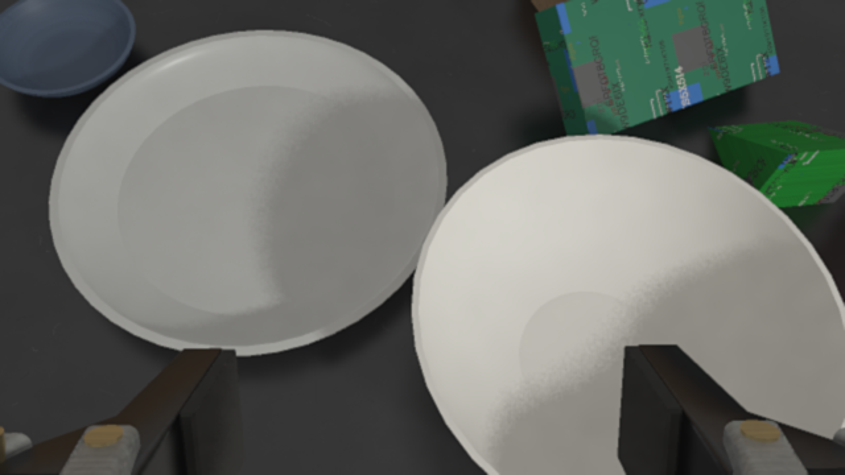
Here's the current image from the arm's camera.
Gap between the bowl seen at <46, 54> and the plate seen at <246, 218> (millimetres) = 10
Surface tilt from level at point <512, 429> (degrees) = 37
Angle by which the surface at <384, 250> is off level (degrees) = 26
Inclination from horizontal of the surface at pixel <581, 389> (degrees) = 0
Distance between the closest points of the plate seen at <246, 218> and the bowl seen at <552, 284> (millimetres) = 22
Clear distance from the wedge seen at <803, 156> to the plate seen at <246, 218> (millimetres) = 179
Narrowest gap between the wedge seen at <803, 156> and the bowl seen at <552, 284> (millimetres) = 45
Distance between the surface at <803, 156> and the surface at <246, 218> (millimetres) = 311
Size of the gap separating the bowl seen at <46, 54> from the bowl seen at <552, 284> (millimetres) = 239
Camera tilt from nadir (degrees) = 30
